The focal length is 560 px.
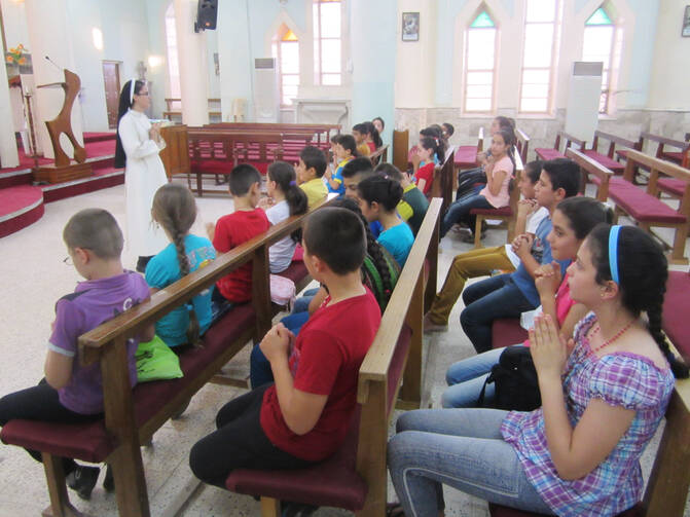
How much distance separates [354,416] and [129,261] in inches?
156

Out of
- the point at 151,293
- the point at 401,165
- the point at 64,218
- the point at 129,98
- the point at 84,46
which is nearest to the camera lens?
the point at 151,293

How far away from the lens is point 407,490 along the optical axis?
1646mm

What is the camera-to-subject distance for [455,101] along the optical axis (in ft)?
40.5

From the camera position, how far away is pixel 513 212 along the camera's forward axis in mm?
5176

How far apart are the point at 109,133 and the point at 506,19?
32.2 feet

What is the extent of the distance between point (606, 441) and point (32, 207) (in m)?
7.08

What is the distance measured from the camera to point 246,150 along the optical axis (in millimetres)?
8461

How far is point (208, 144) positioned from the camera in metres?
8.80

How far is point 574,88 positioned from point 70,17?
12434 mm

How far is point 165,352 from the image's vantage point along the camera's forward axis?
2.17 meters

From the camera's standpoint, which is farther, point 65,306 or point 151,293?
point 151,293

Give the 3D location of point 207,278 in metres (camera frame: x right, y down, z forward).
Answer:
(-0.53, 0.08, 2.17)

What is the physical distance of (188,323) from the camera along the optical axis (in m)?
2.41

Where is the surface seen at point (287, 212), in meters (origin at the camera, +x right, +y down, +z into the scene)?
(-0.35, -0.28, 3.43)

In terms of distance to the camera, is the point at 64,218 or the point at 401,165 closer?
the point at 64,218

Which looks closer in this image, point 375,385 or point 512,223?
point 375,385

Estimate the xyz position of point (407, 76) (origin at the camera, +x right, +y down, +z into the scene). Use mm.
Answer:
(1295, -3757, 11625)

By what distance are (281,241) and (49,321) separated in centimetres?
179

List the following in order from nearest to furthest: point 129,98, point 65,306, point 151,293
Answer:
point 65,306
point 151,293
point 129,98

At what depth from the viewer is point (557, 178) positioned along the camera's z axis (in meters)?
2.96

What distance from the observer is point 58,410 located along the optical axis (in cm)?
186

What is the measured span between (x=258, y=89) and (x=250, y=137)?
687cm
